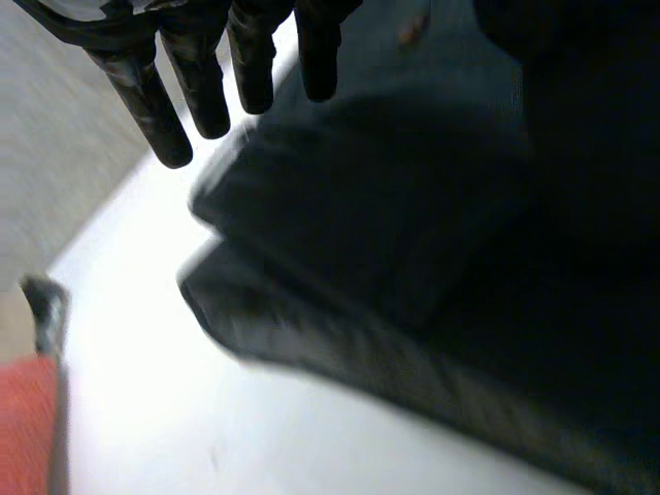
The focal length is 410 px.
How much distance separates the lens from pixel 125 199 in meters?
0.519

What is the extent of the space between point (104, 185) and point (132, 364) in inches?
16.30

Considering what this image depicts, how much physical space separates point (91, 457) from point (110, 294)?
15.6cm

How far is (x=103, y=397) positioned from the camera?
0.253m

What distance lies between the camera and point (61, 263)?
54.0 centimetres

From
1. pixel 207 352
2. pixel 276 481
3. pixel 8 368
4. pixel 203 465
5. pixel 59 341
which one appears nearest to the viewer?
pixel 276 481

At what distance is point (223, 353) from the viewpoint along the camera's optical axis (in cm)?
21.1

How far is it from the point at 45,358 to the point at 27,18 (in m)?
0.441

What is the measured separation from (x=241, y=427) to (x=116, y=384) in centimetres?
12.7

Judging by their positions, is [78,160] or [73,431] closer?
[73,431]

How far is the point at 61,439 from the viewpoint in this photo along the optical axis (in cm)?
25.4

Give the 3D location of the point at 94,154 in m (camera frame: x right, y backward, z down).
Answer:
(-0.331, -0.562, -0.136)

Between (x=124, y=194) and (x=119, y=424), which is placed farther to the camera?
(x=124, y=194)

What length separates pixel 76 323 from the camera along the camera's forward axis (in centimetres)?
35.5

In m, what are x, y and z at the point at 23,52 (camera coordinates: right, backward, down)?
(-0.377, -0.493, -0.244)

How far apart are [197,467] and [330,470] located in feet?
0.231

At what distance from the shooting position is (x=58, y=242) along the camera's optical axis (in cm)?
56.2

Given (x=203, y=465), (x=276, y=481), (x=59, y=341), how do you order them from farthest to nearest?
1. (x=59, y=341)
2. (x=203, y=465)
3. (x=276, y=481)

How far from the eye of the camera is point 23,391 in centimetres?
25.6

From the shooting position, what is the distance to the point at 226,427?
179mm

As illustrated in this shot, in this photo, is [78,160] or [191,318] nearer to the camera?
[191,318]

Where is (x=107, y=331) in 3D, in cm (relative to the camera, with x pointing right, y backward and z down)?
(-17.0, -30.6, 6.1)

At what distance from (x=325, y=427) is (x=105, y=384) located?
7.21 inches
